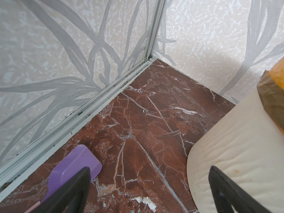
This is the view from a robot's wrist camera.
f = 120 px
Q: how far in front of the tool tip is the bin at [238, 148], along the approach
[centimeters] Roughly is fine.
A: 6 cm in the pointing direction.
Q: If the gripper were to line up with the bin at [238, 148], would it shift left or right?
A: I'm going with right.
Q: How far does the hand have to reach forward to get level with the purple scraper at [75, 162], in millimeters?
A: Approximately 98 mm.
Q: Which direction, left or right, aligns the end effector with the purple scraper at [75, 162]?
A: The answer is left.
